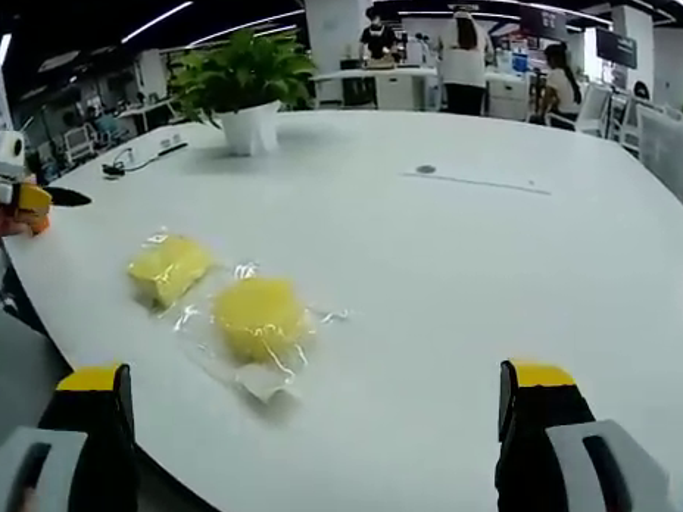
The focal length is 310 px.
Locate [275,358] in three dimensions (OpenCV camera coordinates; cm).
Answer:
(-5.4, 8.8, 25.1)

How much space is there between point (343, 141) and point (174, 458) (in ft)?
2.485

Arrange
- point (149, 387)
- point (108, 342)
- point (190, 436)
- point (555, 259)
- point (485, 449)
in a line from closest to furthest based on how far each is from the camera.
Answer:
point (485, 449) → point (190, 436) → point (149, 387) → point (108, 342) → point (555, 259)

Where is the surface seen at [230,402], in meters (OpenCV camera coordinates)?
(-0.091, 0.126, 0.229)

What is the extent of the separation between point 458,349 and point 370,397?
0.090 meters

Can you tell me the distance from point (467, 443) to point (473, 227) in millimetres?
296

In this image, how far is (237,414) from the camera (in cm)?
22.0

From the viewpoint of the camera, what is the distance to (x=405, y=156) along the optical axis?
640mm

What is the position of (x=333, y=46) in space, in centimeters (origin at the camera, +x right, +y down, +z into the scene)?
(-7.8, -386.1, 479.0)

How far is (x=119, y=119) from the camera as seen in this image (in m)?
4.396

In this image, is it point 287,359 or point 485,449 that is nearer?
point 485,449

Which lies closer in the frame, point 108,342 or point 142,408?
point 142,408

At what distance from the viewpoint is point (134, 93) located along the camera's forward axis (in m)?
4.745

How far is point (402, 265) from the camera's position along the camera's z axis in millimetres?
357

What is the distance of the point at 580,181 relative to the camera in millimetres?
498

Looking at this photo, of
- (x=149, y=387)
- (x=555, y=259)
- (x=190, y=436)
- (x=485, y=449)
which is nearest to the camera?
(x=485, y=449)

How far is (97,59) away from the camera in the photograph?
3.808 m

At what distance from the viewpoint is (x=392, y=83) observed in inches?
111.23

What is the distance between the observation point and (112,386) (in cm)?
7.6

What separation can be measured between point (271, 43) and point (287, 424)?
76.2 cm

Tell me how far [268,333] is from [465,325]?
7.15 inches

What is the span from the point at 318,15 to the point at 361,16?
0.816 metres

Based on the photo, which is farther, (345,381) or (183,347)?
(183,347)
